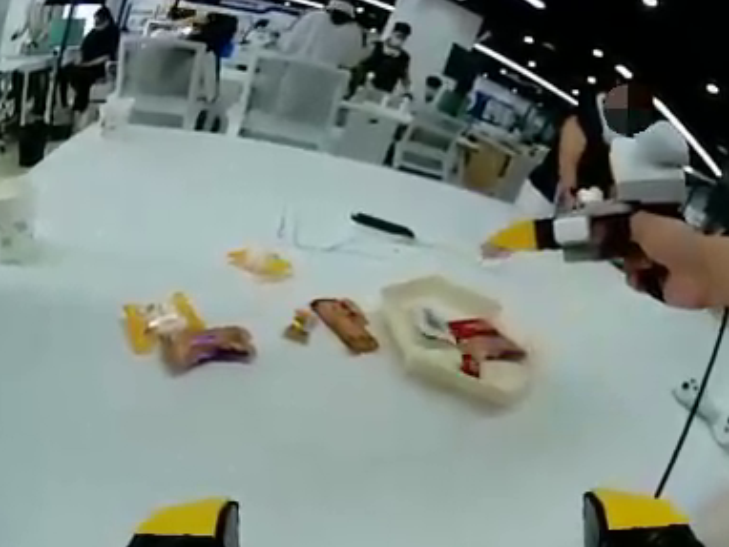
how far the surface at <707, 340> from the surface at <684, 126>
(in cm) Approximately 544.0 cm
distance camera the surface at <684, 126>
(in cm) Approximately 429.0 cm
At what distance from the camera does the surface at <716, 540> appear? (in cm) Approximately 26.8 cm
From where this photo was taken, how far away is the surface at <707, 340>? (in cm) Approximately 95.5 cm
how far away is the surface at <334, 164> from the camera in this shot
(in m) Approximately 1.059 m
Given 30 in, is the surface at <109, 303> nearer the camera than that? Yes
